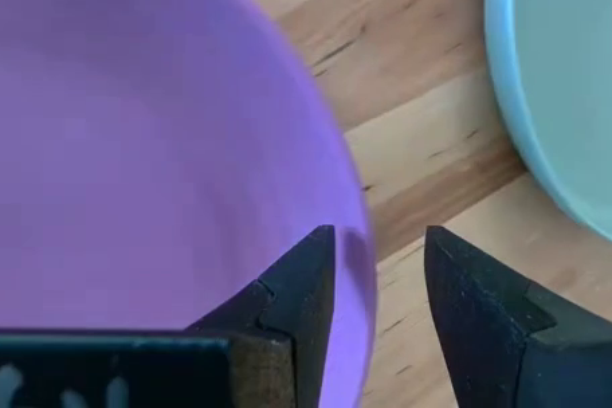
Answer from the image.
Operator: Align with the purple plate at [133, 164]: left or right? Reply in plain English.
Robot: Confirmed: left.
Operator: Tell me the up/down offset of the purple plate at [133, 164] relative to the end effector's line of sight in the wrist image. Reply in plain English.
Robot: About 2 cm up.
